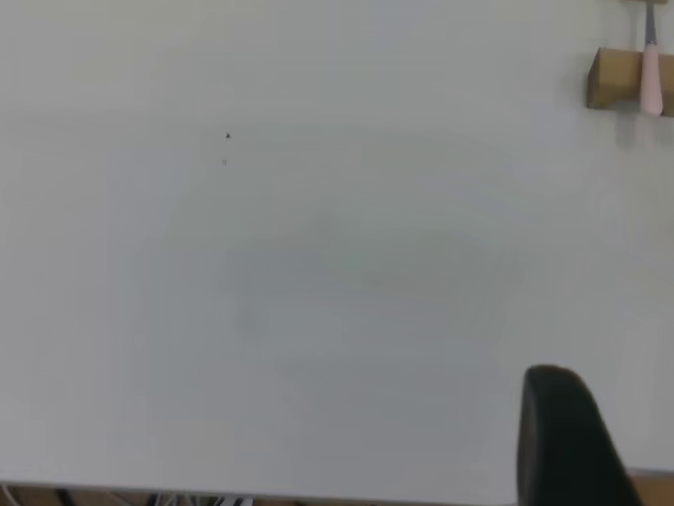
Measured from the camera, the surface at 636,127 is 54.3 cm away.
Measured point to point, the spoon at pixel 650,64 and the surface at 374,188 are 19.4 cm apart.
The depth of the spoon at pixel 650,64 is 51.3 cm.
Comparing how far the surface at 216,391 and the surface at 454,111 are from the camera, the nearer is the surface at 216,391.
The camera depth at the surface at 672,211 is 51.7 cm.
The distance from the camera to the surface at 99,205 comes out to 53.3 cm.
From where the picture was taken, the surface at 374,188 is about 53.1 cm away.
